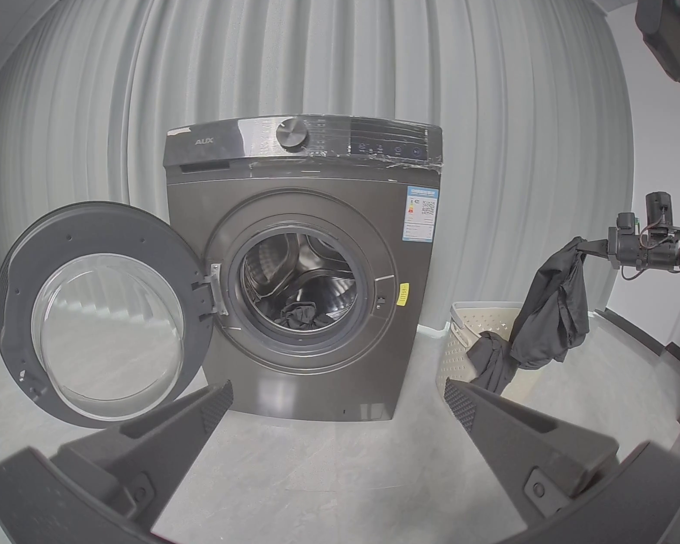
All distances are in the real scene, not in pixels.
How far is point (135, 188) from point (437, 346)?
5.636ft

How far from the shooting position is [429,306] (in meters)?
1.17

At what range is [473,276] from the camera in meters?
1.10

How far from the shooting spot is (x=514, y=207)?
38.73 inches

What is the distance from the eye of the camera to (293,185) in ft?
1.37

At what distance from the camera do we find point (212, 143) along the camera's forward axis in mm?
378

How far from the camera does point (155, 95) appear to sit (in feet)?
2.24

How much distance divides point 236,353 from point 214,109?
1.01m

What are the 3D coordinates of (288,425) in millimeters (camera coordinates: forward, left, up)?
(639, 167, -501)

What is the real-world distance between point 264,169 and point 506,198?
1.19 m

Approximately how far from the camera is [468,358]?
60.0 centimetres

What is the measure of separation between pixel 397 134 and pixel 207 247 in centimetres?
46.6

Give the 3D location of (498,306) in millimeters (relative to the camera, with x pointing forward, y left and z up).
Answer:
(774, -624, -135)

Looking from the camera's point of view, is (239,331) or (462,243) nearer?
(239,331)

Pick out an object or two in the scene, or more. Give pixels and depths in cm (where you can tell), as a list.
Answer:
- dark cloth [297,313]: 71.0 cm
- laundry basket [462,341]: 64.4 cm
- black garment [555,312]

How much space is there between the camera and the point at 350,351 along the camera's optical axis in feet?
1.82

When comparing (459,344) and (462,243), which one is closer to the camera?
(459,344)

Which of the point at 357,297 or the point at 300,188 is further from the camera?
the point at 357,297
